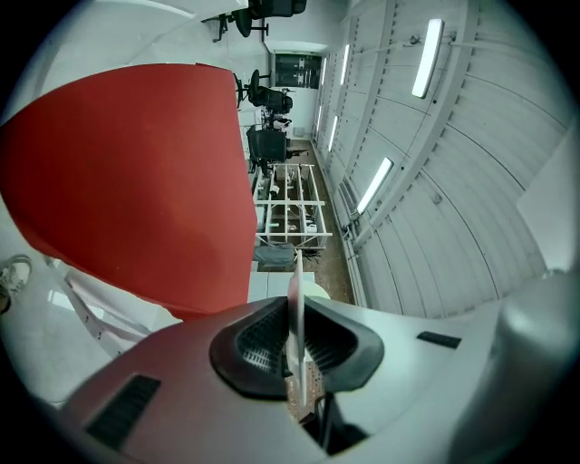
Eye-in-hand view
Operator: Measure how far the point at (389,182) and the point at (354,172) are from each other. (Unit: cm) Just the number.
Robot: 127.0
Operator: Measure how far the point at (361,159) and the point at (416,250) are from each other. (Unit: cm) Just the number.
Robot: 232.5
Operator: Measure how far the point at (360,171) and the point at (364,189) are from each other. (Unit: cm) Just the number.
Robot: 51.6
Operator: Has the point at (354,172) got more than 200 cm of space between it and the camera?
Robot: Yep.
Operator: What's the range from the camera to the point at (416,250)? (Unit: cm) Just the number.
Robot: 141.0
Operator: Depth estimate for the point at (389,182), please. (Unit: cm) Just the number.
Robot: 194.0
